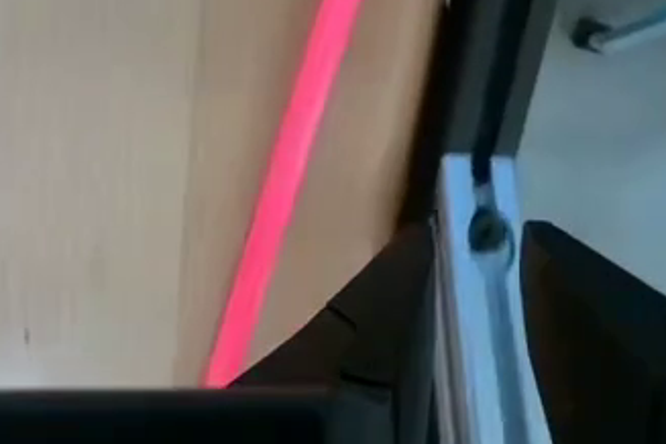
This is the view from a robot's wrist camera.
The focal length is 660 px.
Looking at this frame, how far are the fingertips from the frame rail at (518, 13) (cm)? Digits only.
6.3
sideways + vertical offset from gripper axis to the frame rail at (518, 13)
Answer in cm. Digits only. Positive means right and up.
(1.4, 3.2)
